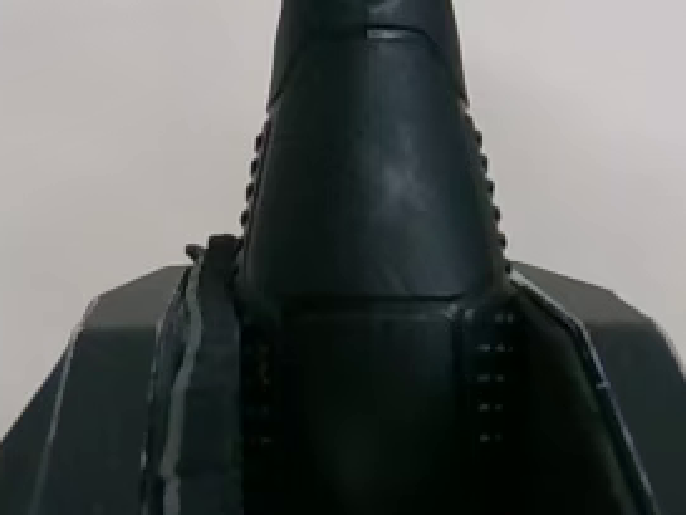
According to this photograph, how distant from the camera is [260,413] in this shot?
0.080 m

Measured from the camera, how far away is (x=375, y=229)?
0.267 feet

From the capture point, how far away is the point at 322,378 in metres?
0.079

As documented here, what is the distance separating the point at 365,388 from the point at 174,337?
0.051 ft

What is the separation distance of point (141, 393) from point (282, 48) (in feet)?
0.132

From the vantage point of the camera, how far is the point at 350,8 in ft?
0.301

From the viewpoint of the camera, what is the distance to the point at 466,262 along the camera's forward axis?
82mm

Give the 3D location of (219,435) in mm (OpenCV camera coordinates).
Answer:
(-9, 12, 67)

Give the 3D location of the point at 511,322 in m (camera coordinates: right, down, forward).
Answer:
(0.014, 0.005, 0.083)

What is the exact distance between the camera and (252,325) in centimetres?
8.2

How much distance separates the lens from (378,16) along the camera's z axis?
0.091 metres

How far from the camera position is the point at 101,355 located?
0.237ft

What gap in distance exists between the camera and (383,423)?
0.078m

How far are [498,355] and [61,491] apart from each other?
0.122 feet

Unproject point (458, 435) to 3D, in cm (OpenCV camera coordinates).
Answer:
(0.9, 1.4, 7.8)
